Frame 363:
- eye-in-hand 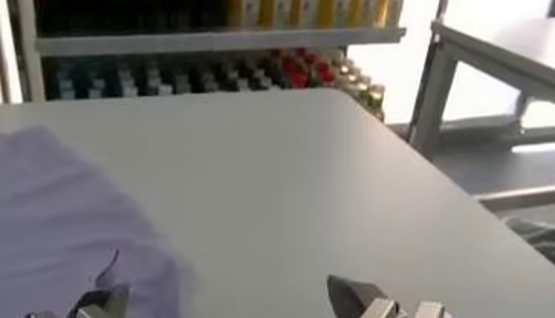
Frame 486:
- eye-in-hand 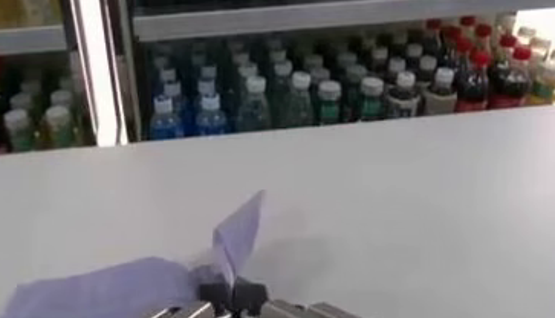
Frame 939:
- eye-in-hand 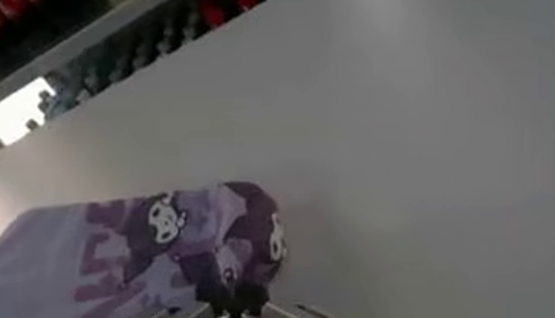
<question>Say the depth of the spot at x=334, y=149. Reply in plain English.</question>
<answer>0.29m.</answer>
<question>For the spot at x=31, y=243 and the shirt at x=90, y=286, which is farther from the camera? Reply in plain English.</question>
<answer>The spot at x=31, y=243, by depth.</answer>
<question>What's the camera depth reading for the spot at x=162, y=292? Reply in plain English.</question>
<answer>The depth is 0.25m.</answer>
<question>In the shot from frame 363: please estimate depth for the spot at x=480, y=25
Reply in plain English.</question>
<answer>Close to 1.14m.</answer>
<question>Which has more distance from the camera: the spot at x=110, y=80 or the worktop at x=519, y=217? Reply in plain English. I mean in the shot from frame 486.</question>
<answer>Looks like the spot at x=110, y=80.</answer>
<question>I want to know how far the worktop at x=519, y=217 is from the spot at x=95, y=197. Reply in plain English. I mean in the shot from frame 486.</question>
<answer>Approximately 0.23m.</answer>
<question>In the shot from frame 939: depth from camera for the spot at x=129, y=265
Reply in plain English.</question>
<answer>It's 0.25m away.</answer>
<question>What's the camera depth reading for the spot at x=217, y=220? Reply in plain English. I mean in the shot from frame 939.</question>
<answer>The camera is 0.25m from the spot at x=217, y=220.</answer>
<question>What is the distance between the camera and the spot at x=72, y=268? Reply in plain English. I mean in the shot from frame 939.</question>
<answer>Estimated at 0.27m.</answer>
